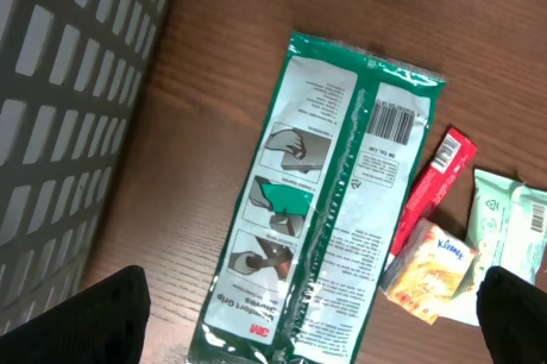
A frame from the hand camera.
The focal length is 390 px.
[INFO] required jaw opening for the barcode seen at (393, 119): 3 cm
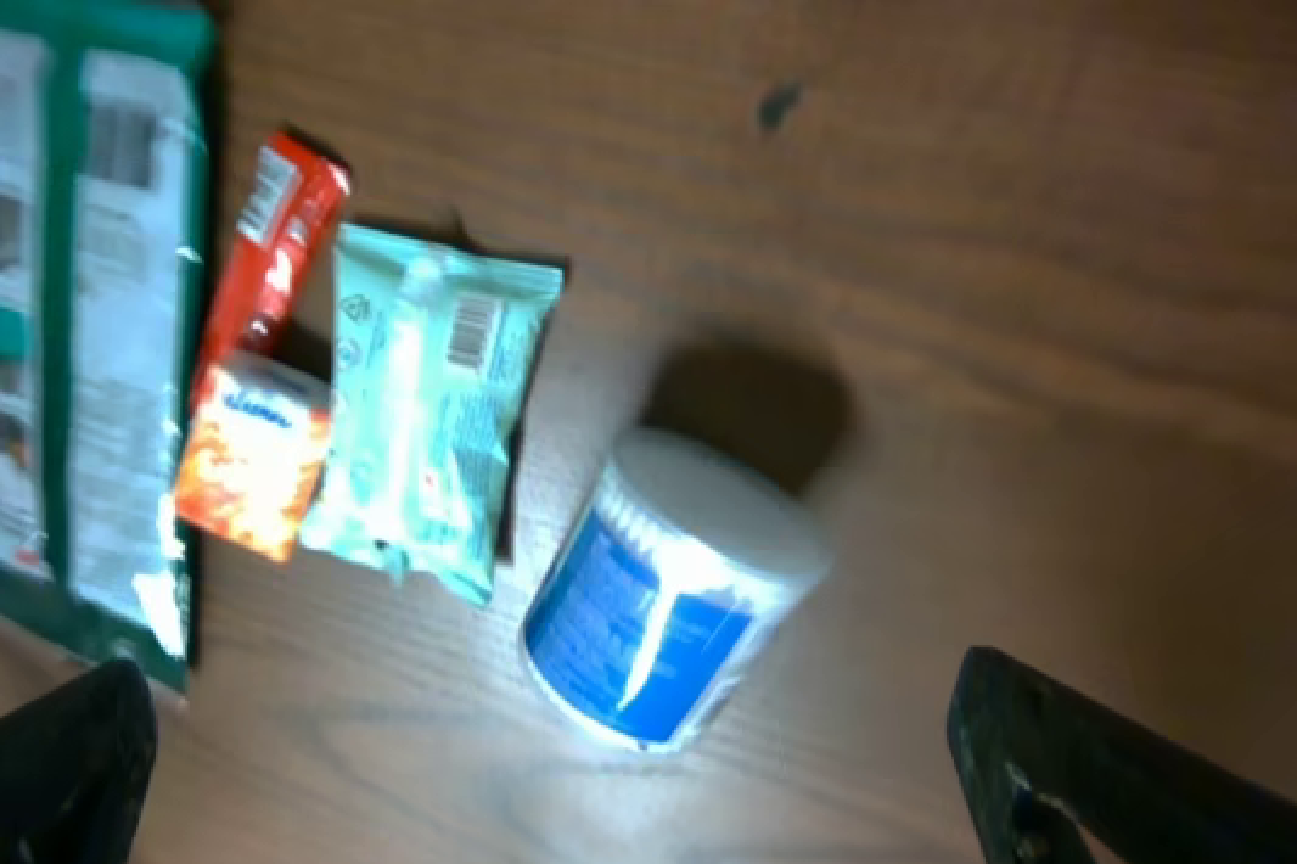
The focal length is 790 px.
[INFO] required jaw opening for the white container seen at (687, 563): 7 cm
